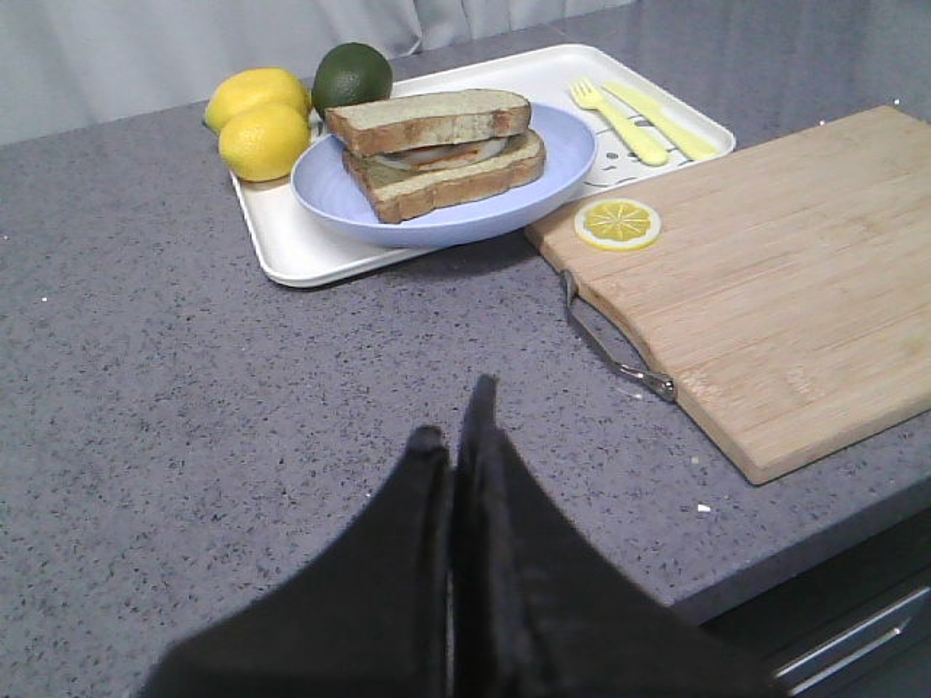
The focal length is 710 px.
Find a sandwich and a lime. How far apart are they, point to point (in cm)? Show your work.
Sandwich: pixel (422, 153), depth ≈ 50.7 cm
Lime: pixel (354, 73), depth ≈ 60.3 cm
Gap in the image plane ≈ 10.9 cm
Depth gap = 60.3 − 50.7 = 9.6 cm
Distance = √(gap in the image plane² + depth gap²) = √(10.9² + 9.6²) = 14.5 cm
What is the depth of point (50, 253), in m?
0.532
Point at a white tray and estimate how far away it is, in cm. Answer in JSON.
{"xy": [301, 255], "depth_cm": 50.2}
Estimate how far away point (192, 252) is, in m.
0.519
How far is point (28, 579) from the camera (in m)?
0.328
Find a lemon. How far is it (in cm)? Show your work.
Position in the image: (259, 86)
Edge pixels: (208, 104), (305, 88)
Span in pixels = √((305 − 208)² + (104 − 88)²) = 98 px
Actual span ≈ 8.0 cm
Distance from the camera = focal length × actual span ÷ span in pixels = 710 × 8.0 ÷ 98 = 58.0 cm
